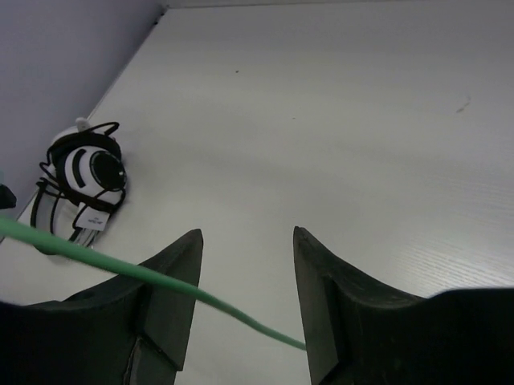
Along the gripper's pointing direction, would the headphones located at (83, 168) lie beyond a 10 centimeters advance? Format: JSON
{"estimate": true}
